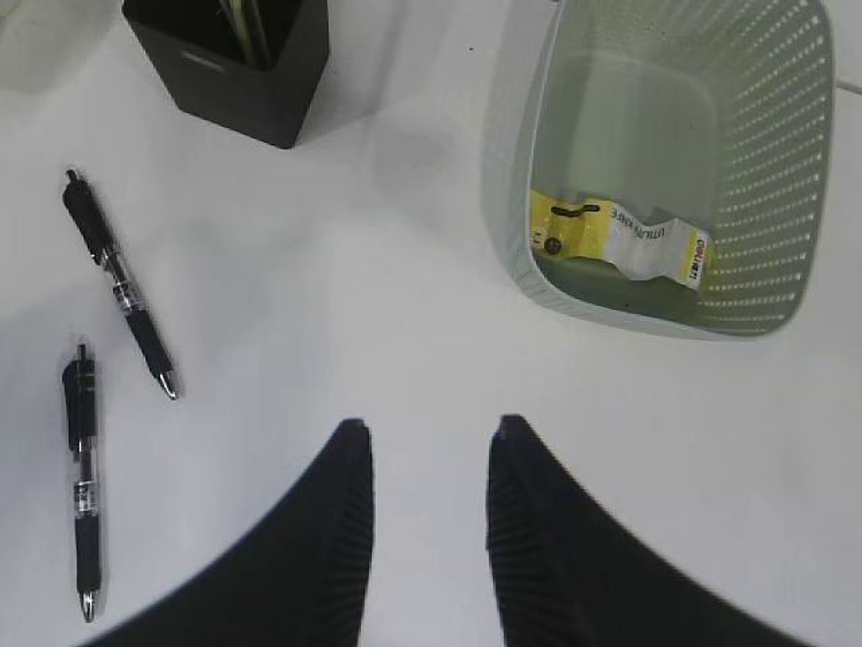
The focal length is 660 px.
How far apart sideways are the gripper tips and the green basket at x=519, y=202, and in what direction? Right: 2.1 inches.
Tell me the along-axis distance from the gripper's tips to the green basket at x=519, y=202. Around 9.4 inches.
